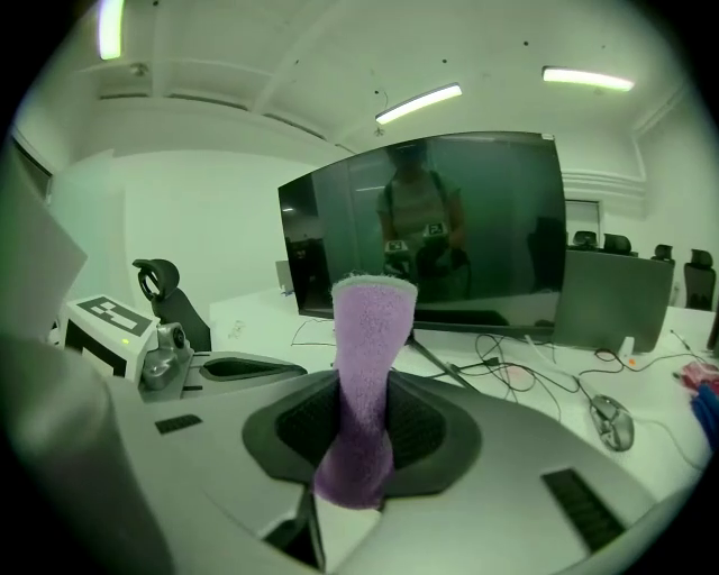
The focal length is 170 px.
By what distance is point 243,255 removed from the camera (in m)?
1.779

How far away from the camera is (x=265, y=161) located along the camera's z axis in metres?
1.870

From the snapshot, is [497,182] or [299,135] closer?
[497,182]

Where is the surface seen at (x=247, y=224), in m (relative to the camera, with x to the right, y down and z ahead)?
(-1.438, -0.795, 1.798)

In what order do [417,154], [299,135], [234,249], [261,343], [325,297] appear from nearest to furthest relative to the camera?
[417,154]
[325,297]
[261,343]
[234,249]
[299,135]

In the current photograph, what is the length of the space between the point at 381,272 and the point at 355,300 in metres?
0.245

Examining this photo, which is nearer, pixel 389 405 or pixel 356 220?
pixel 389 405

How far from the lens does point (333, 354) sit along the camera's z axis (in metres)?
0.445

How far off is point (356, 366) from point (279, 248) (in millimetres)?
2399

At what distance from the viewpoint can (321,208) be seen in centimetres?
35.3

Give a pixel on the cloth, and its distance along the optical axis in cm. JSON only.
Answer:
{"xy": [362, 382], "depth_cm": 8.4}

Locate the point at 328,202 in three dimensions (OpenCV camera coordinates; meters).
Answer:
(-0.076, -0.186, 0.343)

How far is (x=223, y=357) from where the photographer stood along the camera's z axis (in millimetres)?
121

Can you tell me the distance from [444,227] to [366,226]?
14.5cm

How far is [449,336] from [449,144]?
467 millimetres

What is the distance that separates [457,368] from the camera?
1.020 ft

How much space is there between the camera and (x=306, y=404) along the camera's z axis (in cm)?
6.1

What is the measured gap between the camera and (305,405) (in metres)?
0.060
